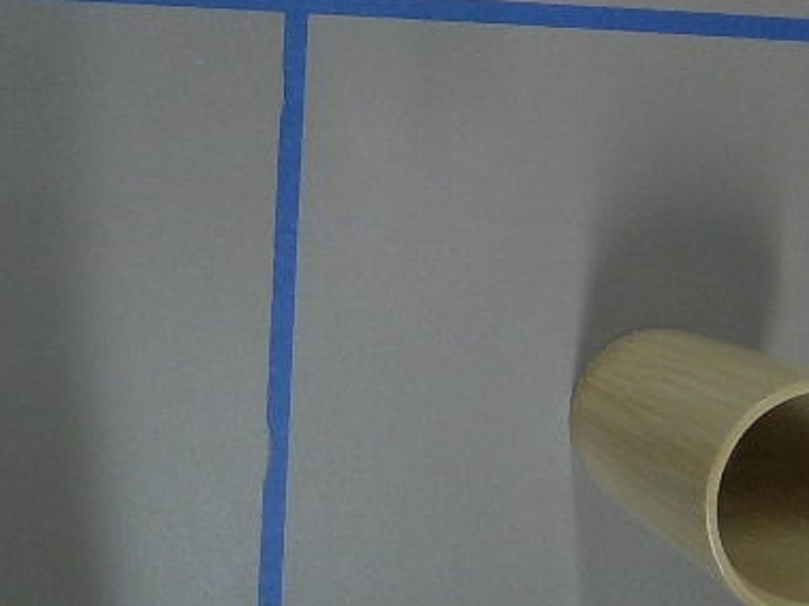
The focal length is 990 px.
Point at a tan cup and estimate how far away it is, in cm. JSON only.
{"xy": [799, 481], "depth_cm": 38.0}
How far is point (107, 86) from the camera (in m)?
0.412
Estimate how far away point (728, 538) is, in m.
0.378
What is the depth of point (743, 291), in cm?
43.3
